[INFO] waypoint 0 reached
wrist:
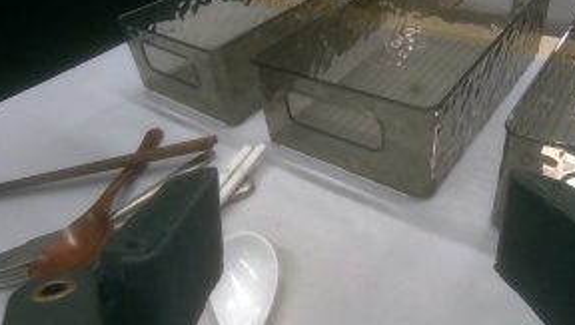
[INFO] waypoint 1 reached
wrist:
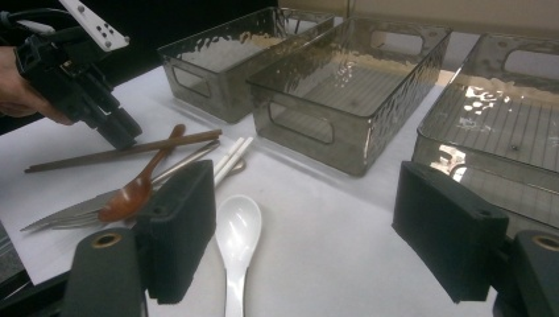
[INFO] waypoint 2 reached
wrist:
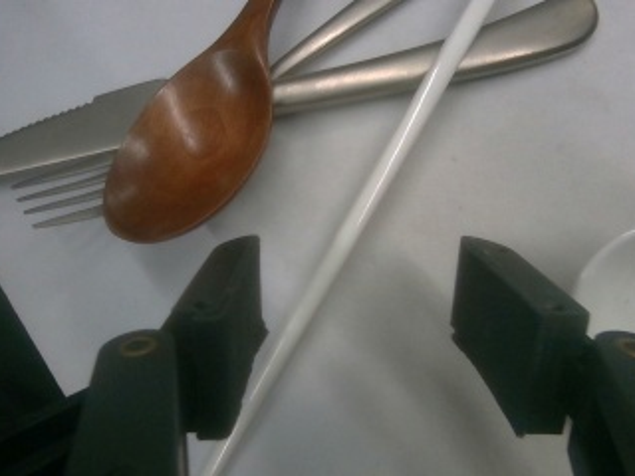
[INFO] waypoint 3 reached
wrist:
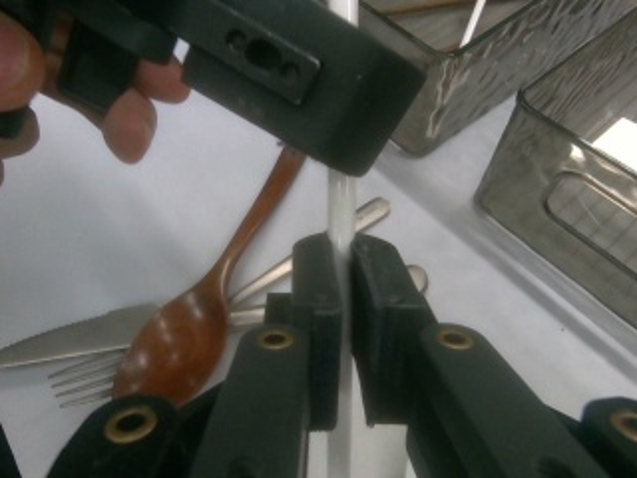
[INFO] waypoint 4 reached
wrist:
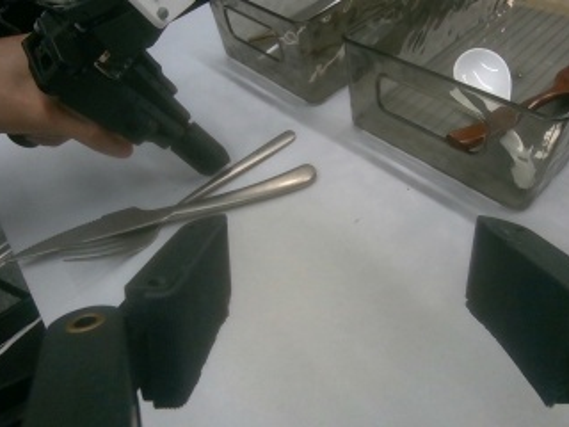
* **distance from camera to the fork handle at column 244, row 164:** 31.3 cm
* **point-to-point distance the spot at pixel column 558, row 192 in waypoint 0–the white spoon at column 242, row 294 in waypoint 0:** 20.9 cm
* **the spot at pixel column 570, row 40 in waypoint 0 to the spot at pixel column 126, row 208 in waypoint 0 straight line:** 35.9 cm
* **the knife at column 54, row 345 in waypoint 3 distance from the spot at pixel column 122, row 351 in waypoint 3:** 3.4 cm
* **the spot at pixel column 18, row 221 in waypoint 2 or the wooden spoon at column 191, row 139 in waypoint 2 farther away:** the spot at pixel column 18, row 221 in waypoint 2
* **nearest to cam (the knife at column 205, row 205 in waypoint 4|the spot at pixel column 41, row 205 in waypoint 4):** the knife at column 205, row 205 in waypoint 4
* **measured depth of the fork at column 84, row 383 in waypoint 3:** 20.6 cm
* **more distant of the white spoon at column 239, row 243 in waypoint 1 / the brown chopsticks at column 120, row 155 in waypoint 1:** the brown chopsticks
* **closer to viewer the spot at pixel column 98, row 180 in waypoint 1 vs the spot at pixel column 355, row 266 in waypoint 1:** the spot at pixel column 355, row 266 in waypoint 1
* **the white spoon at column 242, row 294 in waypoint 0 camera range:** 25.4 cm
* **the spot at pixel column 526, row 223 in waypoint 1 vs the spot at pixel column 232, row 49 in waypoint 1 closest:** the spot at pixel column 526, row 223 in waypoint 1
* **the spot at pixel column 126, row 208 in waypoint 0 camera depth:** 33.4 cm
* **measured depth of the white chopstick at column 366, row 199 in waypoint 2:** 13.5 cm
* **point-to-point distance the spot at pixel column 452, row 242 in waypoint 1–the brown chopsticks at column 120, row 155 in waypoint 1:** 37.8 cm
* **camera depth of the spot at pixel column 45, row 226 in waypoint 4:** 32.1 cm
